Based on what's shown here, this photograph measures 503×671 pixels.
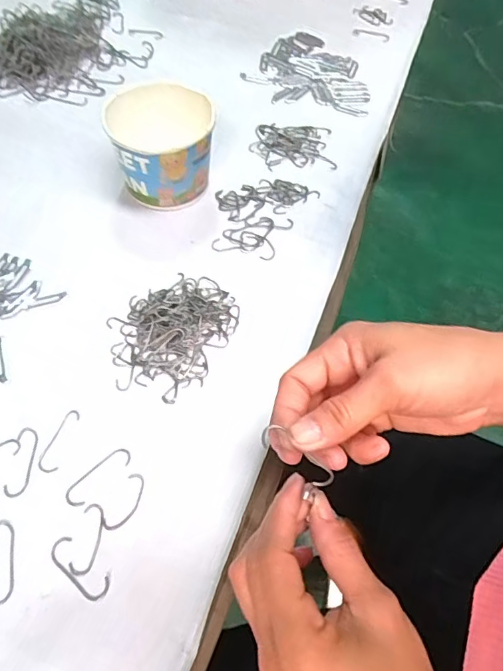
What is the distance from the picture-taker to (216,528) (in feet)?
1.03

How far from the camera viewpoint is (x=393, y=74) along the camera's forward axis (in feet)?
1.90

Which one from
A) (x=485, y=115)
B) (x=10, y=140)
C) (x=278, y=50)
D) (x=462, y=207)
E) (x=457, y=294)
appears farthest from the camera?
(x=485, y=115)

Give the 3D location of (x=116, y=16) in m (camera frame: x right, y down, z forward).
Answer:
(-0.169, -0.397, 0.614)

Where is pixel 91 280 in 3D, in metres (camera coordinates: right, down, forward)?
(-0.135, -0.046, 0.412)

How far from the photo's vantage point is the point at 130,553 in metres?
0.31

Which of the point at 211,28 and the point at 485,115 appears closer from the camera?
the point at 211,28

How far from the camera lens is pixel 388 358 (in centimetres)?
23.0

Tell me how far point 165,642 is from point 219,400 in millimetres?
155

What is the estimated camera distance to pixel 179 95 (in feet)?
1.41

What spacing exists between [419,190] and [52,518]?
1.62m

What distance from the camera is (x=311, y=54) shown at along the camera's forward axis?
591 millimetres

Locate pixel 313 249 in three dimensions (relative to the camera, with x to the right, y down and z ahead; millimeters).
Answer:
(56, -77, 438)

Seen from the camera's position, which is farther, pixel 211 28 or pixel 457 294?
pixel 457 294

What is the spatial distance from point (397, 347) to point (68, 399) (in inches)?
9.54

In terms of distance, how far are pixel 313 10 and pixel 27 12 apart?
1.142 ft

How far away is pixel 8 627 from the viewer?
0.930 feet

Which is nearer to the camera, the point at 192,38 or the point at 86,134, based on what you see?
the point at 86,134

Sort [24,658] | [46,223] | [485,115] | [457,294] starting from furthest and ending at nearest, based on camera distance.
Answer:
[485,115]
[457,294]
[46,223]
[24,658]

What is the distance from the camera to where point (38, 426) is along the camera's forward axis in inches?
13.66

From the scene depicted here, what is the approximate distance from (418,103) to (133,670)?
198.1 centimetres

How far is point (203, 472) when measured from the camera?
13.07 inches

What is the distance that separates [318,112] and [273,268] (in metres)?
0.23
